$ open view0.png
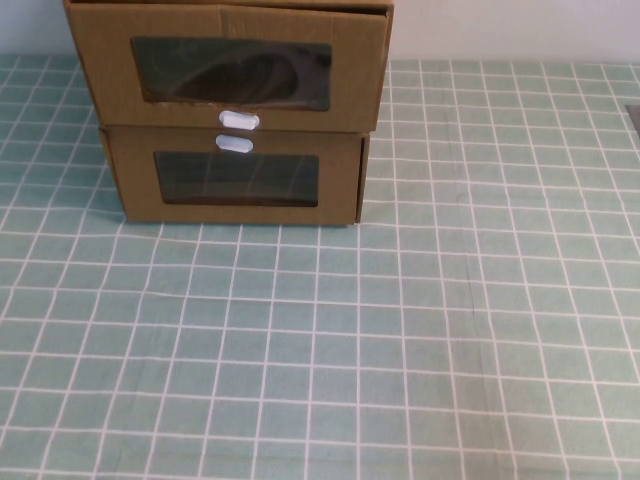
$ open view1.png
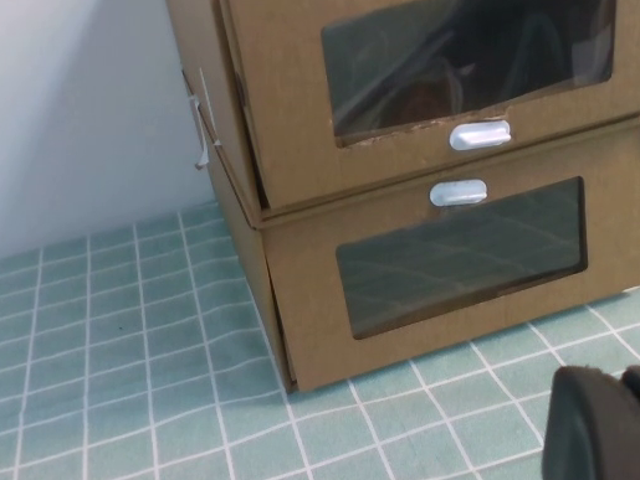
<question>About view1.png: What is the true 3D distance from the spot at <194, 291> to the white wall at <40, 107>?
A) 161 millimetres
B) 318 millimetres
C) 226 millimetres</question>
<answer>C) 226 millimetres</answer>
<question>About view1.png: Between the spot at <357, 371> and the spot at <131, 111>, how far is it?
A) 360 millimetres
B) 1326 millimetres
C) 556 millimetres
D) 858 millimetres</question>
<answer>A) 360 millimetres</answer>
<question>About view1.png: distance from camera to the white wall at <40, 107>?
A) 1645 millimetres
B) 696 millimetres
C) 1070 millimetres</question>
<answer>B) 696 millimetres</answer>
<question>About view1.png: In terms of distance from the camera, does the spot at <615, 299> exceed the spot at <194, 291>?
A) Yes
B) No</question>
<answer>B) No</answer>
